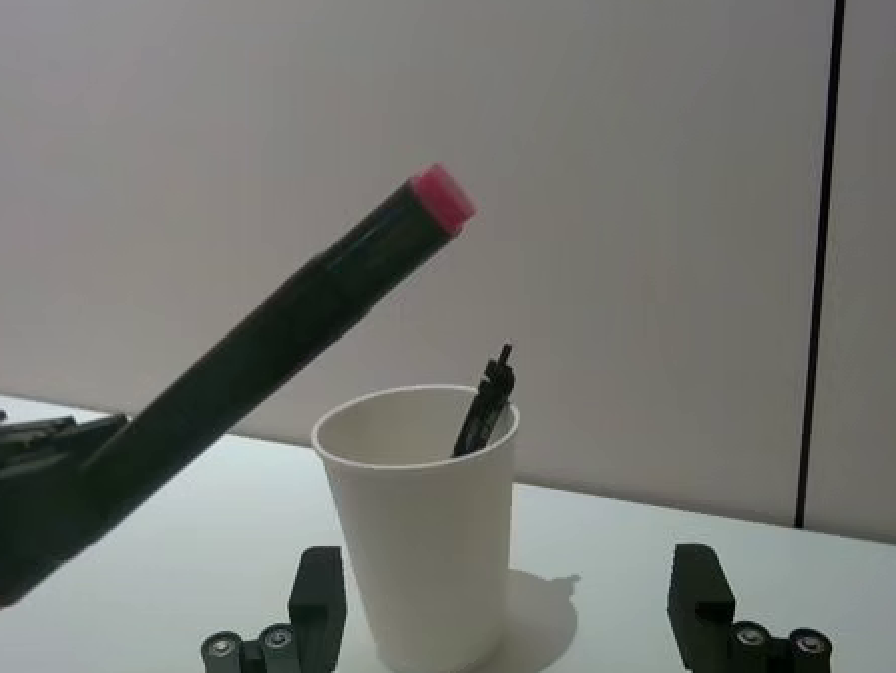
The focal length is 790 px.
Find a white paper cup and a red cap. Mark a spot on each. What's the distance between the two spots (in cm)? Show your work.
White paper cup: pixel (424, 517), depth ~ 30.8 cm
Red cap: pixel (446, 201), depth ~ 13.9 cm
Gap in the image plane ~ 8.1 cm
Depth gap = 30.8 - 13.9 = 16.9 cm
Distance = sqrt(gap in the image plane**2 + depth gap**2) = sqrt(8.1**2 + 16.9**2) = 18.7 cm
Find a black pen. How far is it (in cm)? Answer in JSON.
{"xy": [497, 386], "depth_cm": 34.6}
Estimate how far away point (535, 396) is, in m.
0.498
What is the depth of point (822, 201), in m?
0.381
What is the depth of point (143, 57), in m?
0.538
